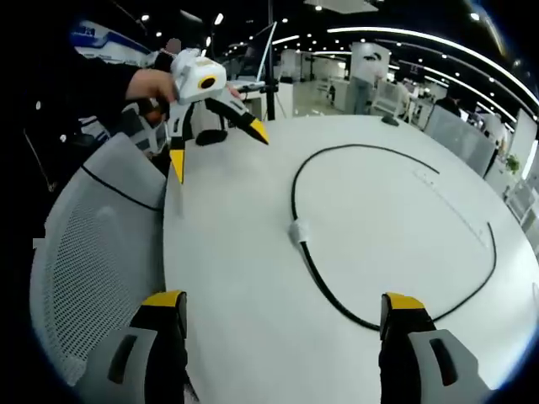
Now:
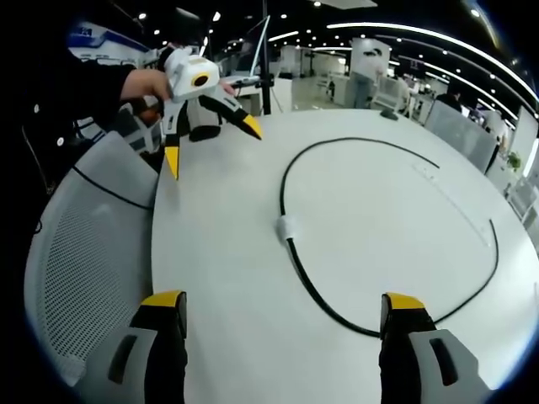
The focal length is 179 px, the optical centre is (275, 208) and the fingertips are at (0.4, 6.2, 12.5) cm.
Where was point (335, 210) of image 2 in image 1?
[344, 215]
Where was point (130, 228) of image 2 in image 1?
[139, 230]
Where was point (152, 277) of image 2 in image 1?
[165, 278]
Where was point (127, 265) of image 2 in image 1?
[137, 267]
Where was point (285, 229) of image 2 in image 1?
[298, 233]
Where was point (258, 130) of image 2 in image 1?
[265, 135]
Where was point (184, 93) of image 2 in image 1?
[191, 95]
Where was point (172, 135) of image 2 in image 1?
[177, 138]
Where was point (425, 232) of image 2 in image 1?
[427, 236]
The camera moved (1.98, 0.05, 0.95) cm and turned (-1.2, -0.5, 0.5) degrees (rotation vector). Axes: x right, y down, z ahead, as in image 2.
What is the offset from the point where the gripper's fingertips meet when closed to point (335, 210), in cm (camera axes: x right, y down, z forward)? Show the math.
In image 1: (344, 215)
Lens distortion: too large to triangulate
Depth by eye ≈ 26.3 cm
Right of the camera ≈ 9.1 cm
Down from the camera ≈ 0.3 cm
From the fingertips = (right, down, depth) - fingertips = (9.1, 0.3, 26.3) - (0.4, 6.2, 12.5) = (8.7, -5.9, 13.8) cm
Would the fingertips close on that exact spot? no
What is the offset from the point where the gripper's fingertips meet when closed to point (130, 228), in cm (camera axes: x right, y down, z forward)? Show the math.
In image 1: (139, 230)
Lens distortion: too large to triangulate
Depth by eye ≈ 21.7 cm
Right of the camera ≈ -23.6 cm
Down from the camera ≈ 3.2 cm
From the fingertips = (right, down, depth) - fingertips = (-23.6, 3.2, 21.7) - (0.4, 6.2, 12.5) = (-24.0, -3.0, 9.2) cm
Would the fingertips close on that exact spot? no
